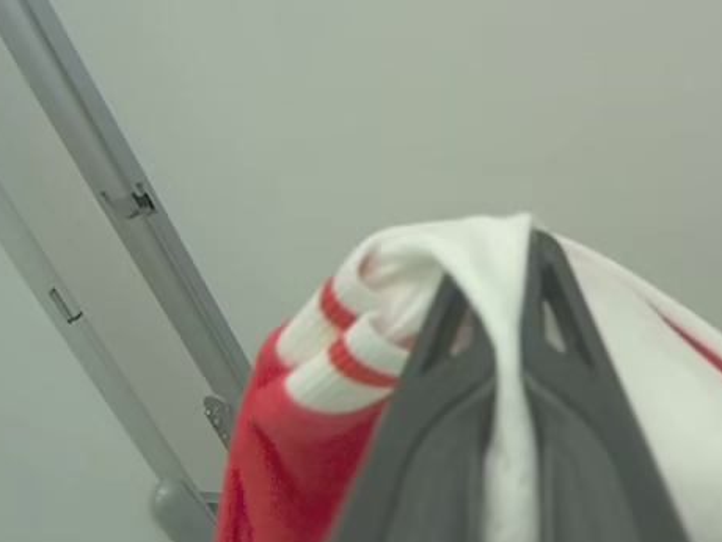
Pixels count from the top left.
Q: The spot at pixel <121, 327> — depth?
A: 0.671 m
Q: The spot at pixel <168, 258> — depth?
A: 0.604 m
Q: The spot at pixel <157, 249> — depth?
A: 0.604 m
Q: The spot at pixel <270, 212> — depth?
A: 0.563 m
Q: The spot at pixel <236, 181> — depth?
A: 0.559 m
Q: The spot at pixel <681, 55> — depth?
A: 0.416 m
